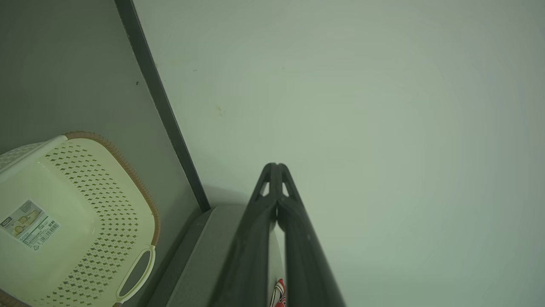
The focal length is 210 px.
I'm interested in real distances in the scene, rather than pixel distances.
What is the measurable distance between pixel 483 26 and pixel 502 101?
19.7 centimetres

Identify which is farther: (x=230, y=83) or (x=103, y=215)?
(x=230, y=83)

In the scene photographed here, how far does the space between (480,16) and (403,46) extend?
0.517 ft

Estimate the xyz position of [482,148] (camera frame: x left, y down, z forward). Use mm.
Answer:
(-581, -36, 556)

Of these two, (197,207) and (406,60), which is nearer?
(406,60)

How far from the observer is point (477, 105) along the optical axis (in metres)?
0.50

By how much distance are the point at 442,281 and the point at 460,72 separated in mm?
920

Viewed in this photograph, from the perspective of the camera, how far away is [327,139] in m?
0.64

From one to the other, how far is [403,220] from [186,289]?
0.76 metres

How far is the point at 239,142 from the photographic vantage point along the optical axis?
0.70 m

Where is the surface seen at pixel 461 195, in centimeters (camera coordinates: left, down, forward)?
(-60.1, 11.0, 64.5)

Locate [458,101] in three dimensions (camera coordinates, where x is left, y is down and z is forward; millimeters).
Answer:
(-466, -153, 509)

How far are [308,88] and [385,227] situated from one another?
603 millimetres

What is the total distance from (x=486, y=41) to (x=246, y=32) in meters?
0.56

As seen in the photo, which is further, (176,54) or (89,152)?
(176,54)

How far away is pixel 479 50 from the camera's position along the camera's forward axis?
442 mm

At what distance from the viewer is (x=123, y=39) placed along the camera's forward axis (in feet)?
1.75

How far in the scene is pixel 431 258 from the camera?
825 mm

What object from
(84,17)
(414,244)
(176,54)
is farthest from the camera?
(414,244)

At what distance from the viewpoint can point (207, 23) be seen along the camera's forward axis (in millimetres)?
513

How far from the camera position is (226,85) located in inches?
23.44

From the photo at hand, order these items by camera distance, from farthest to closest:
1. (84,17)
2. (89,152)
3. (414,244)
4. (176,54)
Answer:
1. (414,244)
2. (176,54)
3. (84,17)
4. (89,152)

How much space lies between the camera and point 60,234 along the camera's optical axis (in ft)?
1.24
